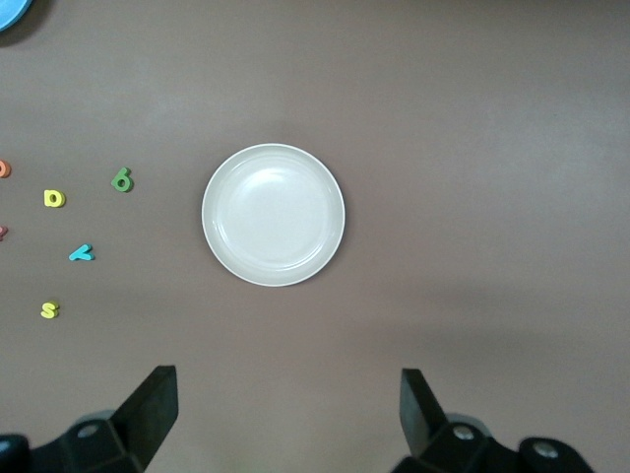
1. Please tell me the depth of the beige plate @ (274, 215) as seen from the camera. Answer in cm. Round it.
55
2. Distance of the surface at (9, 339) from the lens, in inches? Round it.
23
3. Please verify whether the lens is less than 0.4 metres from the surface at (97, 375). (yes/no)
no
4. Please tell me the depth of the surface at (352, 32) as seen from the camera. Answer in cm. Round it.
51
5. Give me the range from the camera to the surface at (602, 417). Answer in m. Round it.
0.59
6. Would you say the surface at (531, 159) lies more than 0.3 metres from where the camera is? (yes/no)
yes
